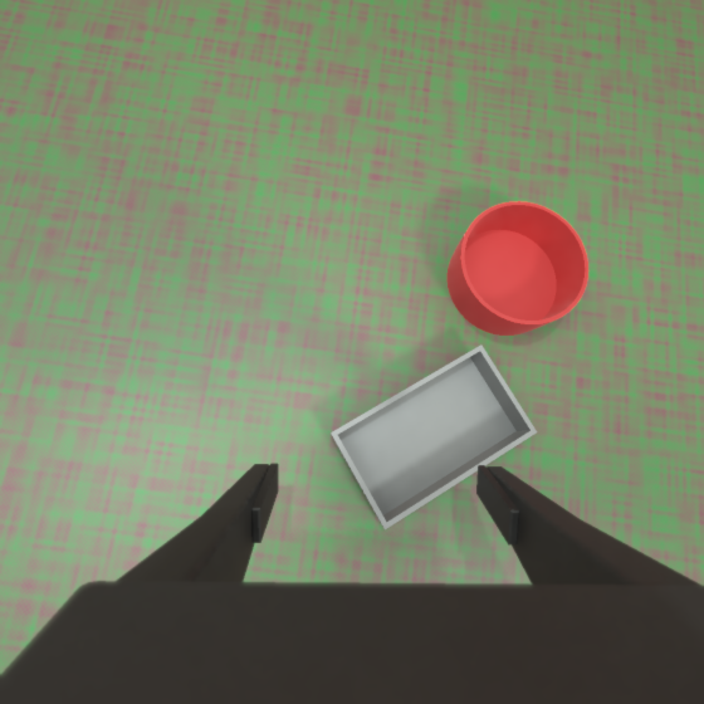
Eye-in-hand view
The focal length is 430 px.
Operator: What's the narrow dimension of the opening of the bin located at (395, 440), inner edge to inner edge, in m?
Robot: 0.037
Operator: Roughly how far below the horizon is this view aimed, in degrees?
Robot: 78
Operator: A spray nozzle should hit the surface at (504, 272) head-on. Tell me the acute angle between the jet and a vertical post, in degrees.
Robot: 0
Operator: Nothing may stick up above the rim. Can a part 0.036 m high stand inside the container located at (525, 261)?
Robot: No.
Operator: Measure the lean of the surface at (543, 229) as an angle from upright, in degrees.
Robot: 2
